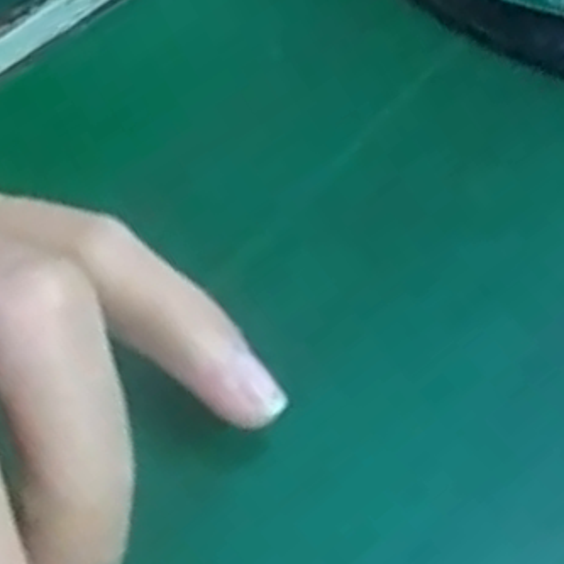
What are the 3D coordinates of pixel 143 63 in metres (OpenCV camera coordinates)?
(-0.052, -0.083, 0.415)

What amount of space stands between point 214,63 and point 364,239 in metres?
0.088

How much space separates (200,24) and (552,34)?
18.4 centimetres

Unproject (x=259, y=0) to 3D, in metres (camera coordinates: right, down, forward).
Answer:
(-0.008, -0.096, 0.369)

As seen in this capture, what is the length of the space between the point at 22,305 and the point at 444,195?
0.210 meters

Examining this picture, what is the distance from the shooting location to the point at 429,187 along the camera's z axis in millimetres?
330

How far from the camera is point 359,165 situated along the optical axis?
0.353 metres

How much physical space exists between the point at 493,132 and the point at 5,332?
17.9cm

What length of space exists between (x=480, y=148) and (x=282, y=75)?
0.324 feet

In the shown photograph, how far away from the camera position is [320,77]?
1.161 ft

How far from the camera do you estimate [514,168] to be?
0.955 ft

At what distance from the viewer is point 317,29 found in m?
0.351

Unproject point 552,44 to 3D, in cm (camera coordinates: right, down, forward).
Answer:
(6.0, -5.3, 23.6)

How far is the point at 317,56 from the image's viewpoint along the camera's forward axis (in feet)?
1.158

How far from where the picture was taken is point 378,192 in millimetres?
351

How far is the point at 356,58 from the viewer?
0.338 meters

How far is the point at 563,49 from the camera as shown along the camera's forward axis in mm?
236
